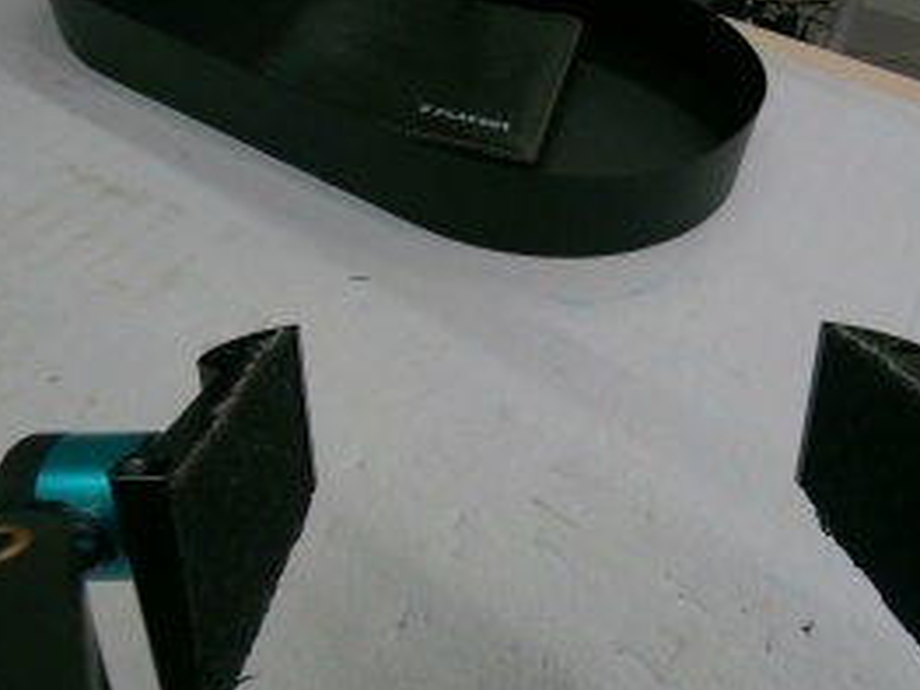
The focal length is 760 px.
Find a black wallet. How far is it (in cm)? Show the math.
Position in the image: (449, 64)
Edges: (263, 33), (561, 93)
Apparent span = sqrt((561 - 263)^2 + (93 - 33)^2) = 304 px
Real span: about 11.3 cm
Depth = focal length * real span / apparent span = 760 * 11.3 / 304 = 28.2 cm
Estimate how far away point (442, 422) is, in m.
0.192
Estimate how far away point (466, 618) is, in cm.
15.9
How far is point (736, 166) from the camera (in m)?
0.251
